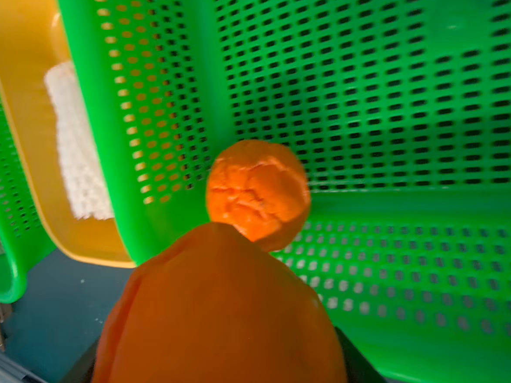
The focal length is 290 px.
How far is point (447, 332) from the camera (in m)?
0.136
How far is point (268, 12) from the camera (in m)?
0.202
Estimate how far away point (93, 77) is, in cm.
17.6
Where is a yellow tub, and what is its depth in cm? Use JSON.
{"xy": [25, 40], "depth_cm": 28.5}
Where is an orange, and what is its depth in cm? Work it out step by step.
Pixel: (257, 183)
Edge pixels: (213, 163), (307, 216)
Size in the image = sqrt((307 - 213)^2 + (216 - 163)^2) = 108 px
Physical size: about 6.6 cm
Depth = focal length * physical size / size in the image = 290 * 6.6 / 108 = 17.7 cm
